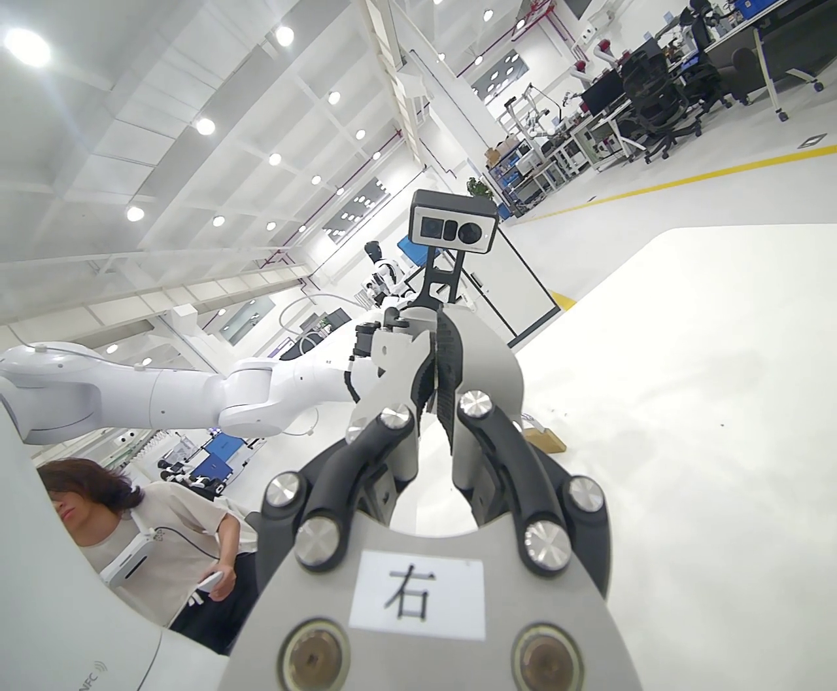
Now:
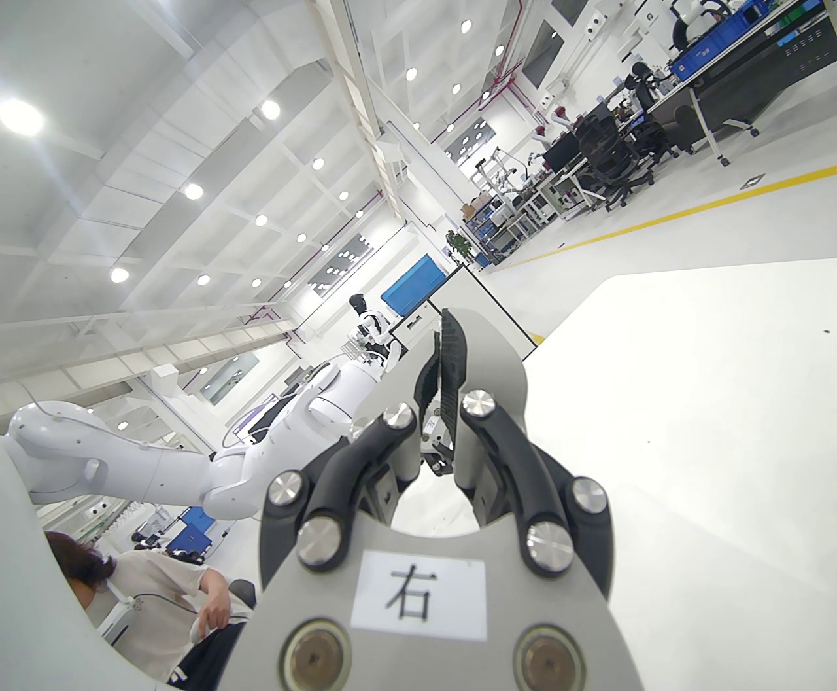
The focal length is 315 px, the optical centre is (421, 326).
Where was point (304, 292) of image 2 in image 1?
[318, 238]
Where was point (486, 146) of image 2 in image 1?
[517, 83]
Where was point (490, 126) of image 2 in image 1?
[522, 60]
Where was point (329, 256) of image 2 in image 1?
[345, 201]
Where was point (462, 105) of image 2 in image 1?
[493, 35]
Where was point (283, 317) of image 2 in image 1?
[298, 262]
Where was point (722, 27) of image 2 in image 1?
out of view
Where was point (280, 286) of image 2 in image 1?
[294, 231]
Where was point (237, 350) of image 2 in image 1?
[253, 293]
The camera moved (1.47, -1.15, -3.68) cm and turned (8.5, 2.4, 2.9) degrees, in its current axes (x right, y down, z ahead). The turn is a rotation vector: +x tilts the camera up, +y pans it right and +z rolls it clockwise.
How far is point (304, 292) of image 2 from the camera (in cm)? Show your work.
Same point in image 1: (318, 238)
Lens distortion: small
Without the rotation = (318, 238) rotated by (-8.5, -2.4, -2.9) degrees = (303, 291)
Parallax in x = 303 - 304 = -1 px, too small to triangulate
Depth: about 637.8 cm
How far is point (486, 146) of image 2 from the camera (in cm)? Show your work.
Same point in image 1: (517, 83)
Lens distortion: small
Without the rotation = (517, 83) rotated by (-8.5, -2.4, -2.9) degrees = (485, 149)
Parallax in y = 149 - 146 = 3 px, too small to triangulate
Depth: about 611.6 cm
